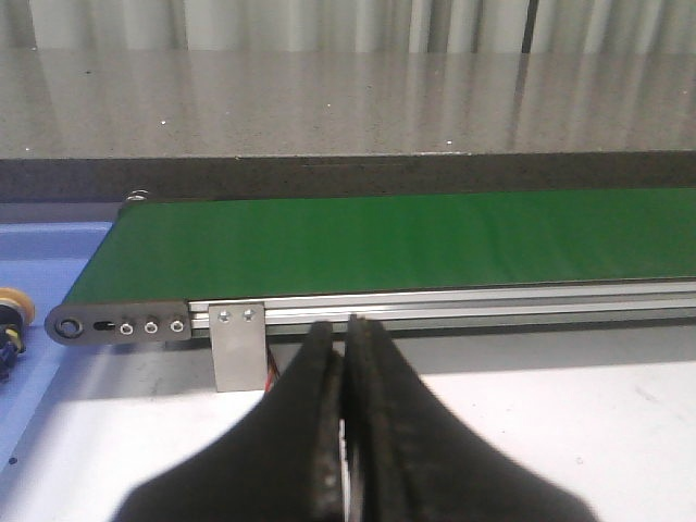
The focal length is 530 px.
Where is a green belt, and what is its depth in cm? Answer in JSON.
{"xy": [413, 240], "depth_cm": 39.6}
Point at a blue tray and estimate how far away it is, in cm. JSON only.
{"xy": [49, 245], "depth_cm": 49.5}
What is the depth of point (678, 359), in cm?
39.1
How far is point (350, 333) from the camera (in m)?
0.113
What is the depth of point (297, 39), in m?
1.057
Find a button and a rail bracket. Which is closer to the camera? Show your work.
Button: pixel (12, 310), depth ≈ 37.9 cm
Rail bracket: pixel (240, 346), depth ≈ 33.8 cm
Comparison: 33.8 < 37.9
Closer: rail bracket
